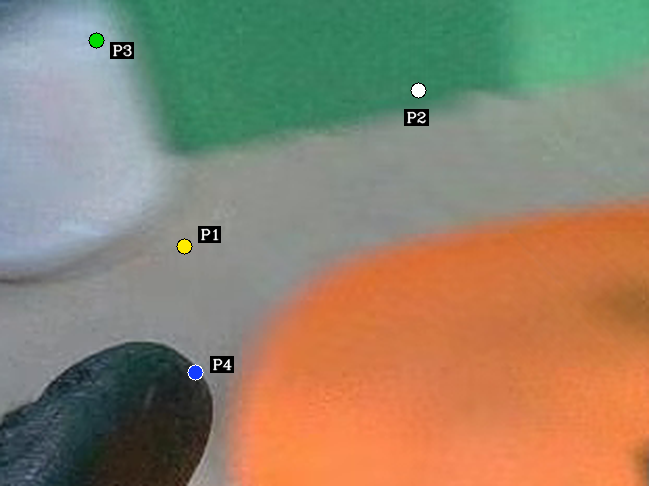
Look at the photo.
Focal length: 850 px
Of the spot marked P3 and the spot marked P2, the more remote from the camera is the spot marked P2.
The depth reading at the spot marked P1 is 39 cm.
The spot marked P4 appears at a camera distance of 10 cm.
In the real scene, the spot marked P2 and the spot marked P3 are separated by 17 cm, point to point.
